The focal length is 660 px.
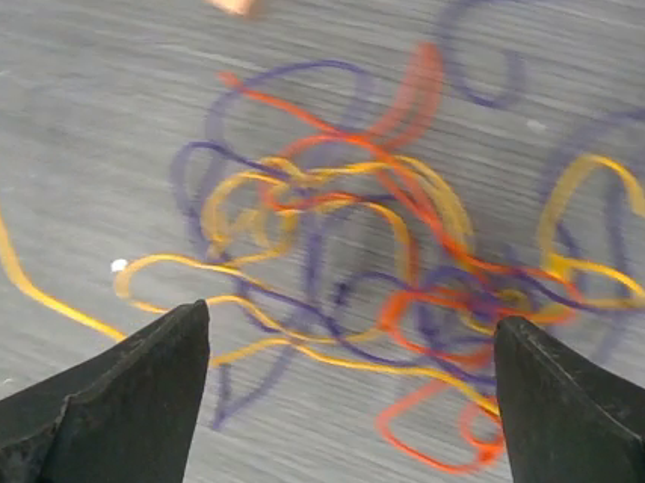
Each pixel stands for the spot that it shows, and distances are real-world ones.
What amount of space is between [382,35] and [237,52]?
0.057 m

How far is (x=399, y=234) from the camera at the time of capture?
0.241 m

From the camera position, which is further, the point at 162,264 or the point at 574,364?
the point at 162,264

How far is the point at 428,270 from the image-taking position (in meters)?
0.239

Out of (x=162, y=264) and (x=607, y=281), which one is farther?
(x=162, y=264)

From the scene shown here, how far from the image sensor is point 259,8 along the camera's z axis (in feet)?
0.819

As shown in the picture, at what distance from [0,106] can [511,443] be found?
0.254m

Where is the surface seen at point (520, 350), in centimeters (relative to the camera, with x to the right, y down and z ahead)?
(3.8, 2.1, 12.2)

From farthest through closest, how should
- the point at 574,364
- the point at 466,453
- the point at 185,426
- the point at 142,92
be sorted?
the point at 142,92, the point at 466,453, the point at 185,426, the point at 574,364

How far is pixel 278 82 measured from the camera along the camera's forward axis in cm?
25.0

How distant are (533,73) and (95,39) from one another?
0.173 metres

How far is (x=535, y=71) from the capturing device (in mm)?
223

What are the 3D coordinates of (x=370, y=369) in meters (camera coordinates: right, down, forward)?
(0.019, 0.049, 0.248)

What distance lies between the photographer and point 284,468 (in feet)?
0.856

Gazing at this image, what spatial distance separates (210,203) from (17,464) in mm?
197

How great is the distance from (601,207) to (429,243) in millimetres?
61

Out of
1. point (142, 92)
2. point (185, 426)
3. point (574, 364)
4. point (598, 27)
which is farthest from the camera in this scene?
point (142, 92)

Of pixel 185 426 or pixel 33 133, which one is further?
pixel 33 133

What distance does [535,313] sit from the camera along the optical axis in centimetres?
22.9

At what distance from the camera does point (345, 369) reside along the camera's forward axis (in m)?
0.251

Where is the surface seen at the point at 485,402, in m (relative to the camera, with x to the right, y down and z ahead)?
(0.060, 0.059, 0.236)

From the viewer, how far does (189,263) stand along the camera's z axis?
0.873ft
